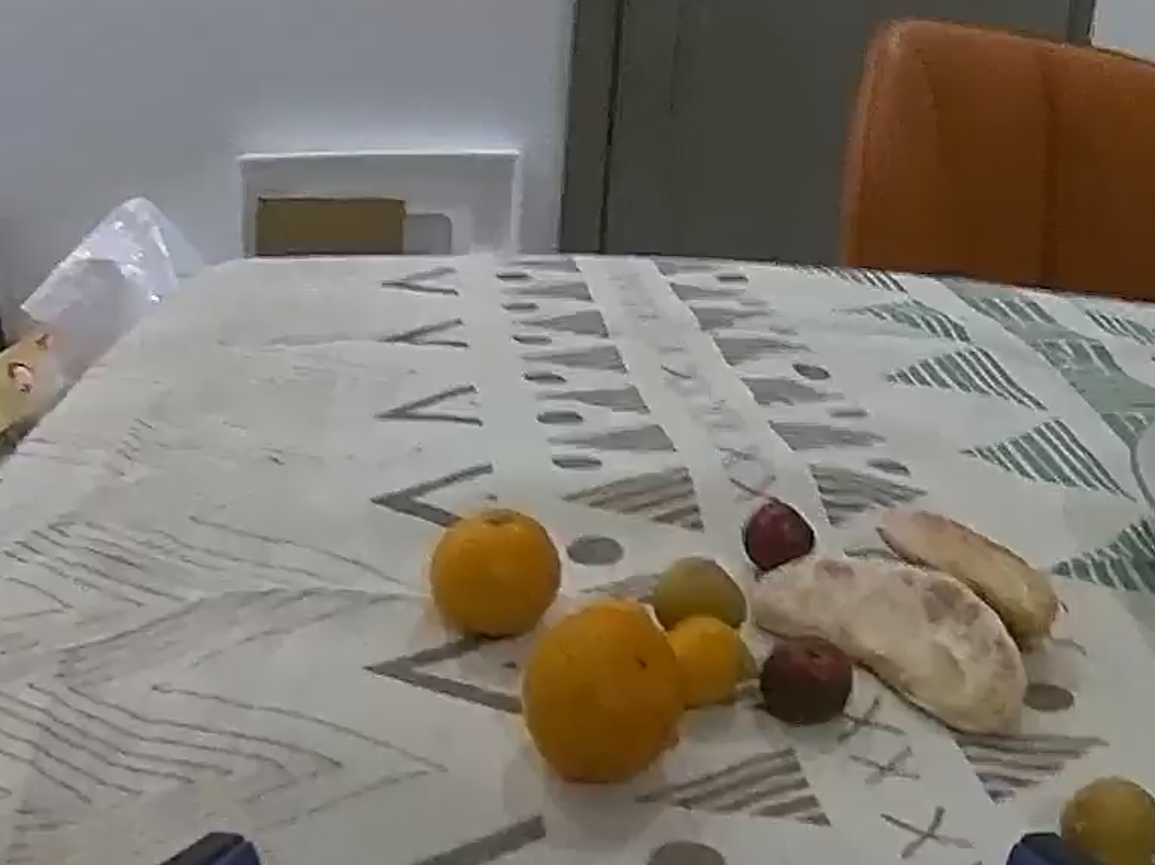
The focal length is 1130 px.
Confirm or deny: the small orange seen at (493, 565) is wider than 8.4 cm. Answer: nope
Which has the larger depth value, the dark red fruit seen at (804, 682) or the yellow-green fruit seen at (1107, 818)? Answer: the dark red fruit
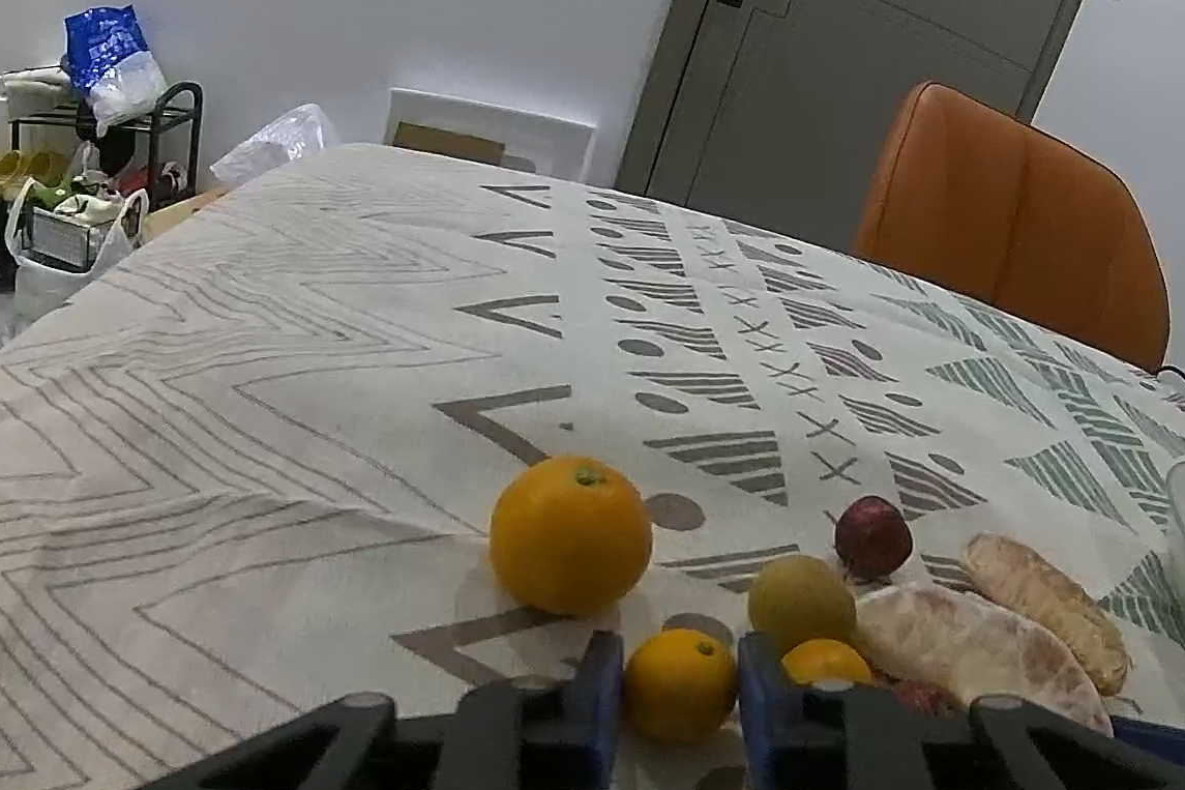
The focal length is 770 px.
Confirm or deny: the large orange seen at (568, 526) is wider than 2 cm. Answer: yep
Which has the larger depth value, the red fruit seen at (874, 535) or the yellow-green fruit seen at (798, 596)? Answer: the red fruit
